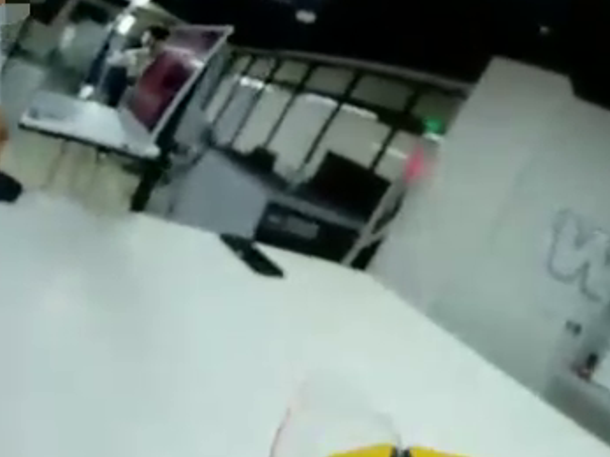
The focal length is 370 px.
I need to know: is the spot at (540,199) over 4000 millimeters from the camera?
no
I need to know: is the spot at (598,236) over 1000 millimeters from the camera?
yes
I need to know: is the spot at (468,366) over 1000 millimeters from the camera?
no
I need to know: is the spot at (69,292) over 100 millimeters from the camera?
yes
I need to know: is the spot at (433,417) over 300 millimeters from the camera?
yes
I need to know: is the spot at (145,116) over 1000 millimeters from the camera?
no
